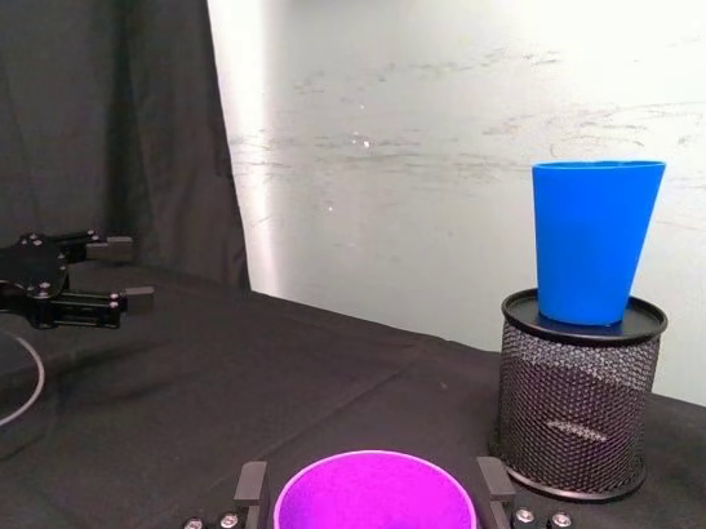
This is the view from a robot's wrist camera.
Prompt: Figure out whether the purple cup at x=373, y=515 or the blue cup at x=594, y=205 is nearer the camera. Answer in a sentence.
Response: In the comparison between the blue cup at x=594, y=205 and the purple cup at x=373, y=515, the closer to the camera is the purple cup.

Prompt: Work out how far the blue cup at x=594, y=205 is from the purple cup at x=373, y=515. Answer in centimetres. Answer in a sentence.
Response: The distance of the blue cup at x=594, y=205 from the purple cup at x=373, y=515 is about 17.8 cm.

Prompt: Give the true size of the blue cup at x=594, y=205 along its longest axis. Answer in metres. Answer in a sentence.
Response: Measured end to end, the blue cup at x=594, y=205 is approximately 0.084 m.

